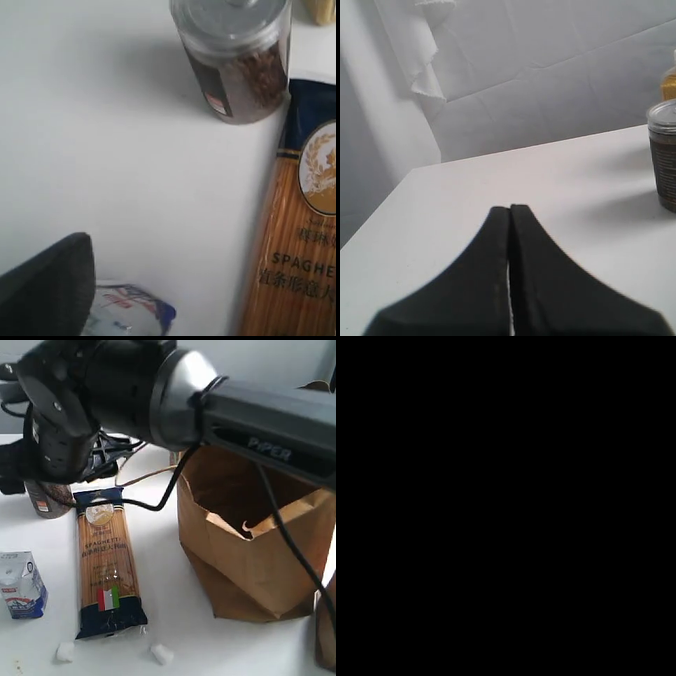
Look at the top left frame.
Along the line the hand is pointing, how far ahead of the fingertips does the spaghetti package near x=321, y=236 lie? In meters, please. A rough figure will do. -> That'd be 0.13 m.
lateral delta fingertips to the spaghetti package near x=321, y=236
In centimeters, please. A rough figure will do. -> Probably 7 cm right.
